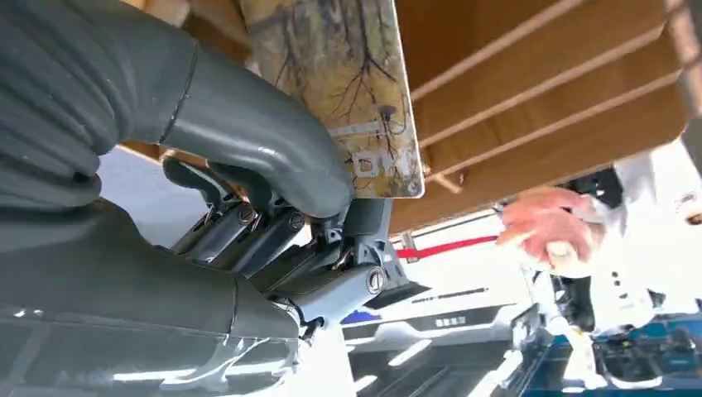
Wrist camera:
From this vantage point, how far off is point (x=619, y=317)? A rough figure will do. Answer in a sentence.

The distance between the lens and point (x=619, y=317) is 165cm.

